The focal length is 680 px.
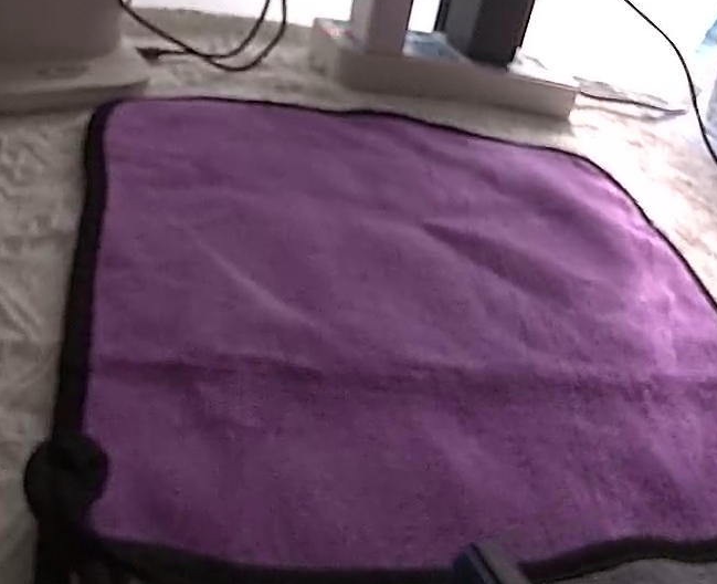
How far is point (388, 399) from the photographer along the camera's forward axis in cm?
20.1

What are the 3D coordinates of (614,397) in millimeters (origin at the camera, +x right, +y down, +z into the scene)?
(95, 35, 232)

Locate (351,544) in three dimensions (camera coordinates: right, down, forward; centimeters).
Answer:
(0.0, 6.1, 15.9)

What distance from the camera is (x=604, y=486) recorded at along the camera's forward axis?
19.8 cm

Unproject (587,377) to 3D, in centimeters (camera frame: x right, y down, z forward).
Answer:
(8.4, 2.9, 23.6)

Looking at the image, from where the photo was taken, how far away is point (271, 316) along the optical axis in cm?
21.6

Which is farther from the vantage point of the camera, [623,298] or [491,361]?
[623,298]

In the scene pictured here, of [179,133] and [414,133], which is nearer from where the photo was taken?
[179,133]

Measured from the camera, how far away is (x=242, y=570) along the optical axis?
0.142m

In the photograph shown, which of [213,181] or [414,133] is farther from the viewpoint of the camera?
[414,133]

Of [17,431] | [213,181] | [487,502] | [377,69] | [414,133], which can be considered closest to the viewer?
[17,431]

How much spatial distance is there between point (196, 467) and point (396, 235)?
142 mm

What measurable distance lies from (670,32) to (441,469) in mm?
714

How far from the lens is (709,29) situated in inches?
21.52

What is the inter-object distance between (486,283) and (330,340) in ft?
0.265

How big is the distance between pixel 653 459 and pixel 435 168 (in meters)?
0.177

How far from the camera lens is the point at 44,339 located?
0.188 metres

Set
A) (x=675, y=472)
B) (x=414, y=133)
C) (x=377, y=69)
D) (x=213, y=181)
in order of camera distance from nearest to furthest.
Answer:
(x=675, y=472) < (x=213, y=181) < (x=414, y=133) < (x=377, y=69)

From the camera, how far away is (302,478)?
0.171 m

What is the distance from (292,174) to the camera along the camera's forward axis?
0.960 feet

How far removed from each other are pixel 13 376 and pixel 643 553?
189 millimetres

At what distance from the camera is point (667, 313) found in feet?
0.954

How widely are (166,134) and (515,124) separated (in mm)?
239
